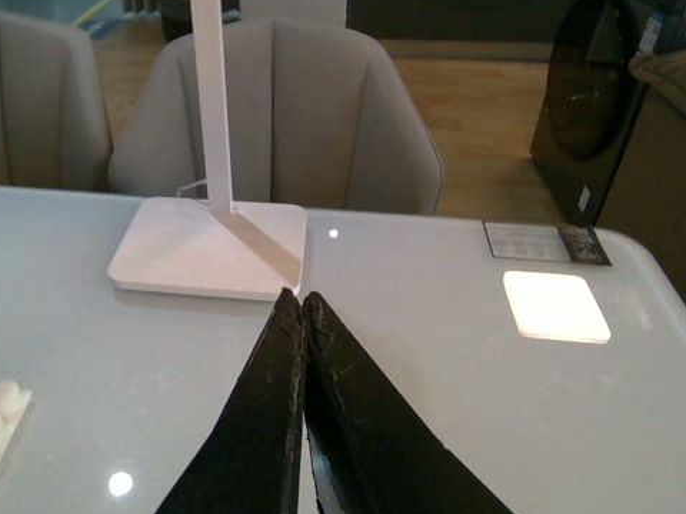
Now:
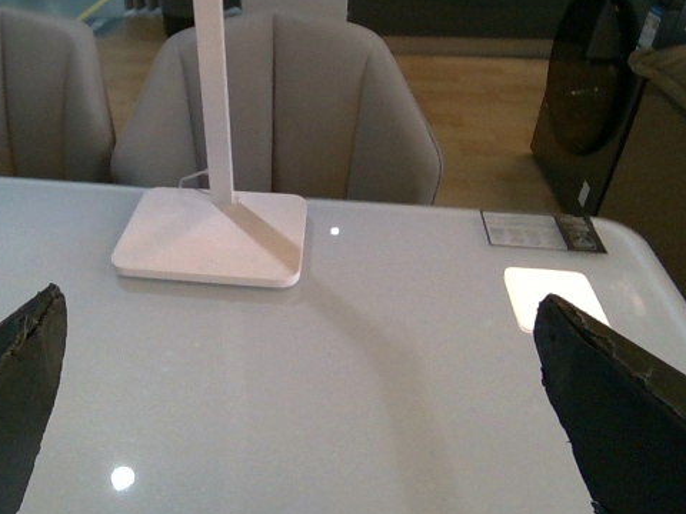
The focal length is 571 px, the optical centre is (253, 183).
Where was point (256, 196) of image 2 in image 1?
[255, 206]
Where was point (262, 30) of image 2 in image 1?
[261, 37]
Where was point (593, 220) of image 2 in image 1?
[597, 231]
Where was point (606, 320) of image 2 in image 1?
[611, 336]
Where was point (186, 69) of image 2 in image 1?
[184, 76]
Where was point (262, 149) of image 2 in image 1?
[261, 157]
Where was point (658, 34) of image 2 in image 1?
[658, 40]
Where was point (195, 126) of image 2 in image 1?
[193, 134]
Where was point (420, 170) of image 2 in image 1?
[422, 179]
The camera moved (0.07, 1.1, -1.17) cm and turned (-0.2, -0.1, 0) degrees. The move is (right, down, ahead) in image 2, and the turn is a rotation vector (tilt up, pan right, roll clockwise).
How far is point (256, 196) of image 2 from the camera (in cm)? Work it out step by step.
Match in image 1: (255, 206)
Lens distortion: small
With the camera's turn undone = (255, 206) rotated by (0.2, 0.1, 0) degrees = (256, 204)
Shift in y = 204 − 196 = 8 px, too small to triangulate
Estimated depth ≈ 77.9 cm
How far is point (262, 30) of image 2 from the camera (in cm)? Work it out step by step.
Match in image 1: (261, 37)
Lens distortion: small
With the camera's turn undone = (261, 37) rotated by (0.2, 0.1, 0) degrees = (262, 35)
Shift in y = 35 − 30 = 5 px, too small to triangulate
Estimated depth ≈ 90.3 cm
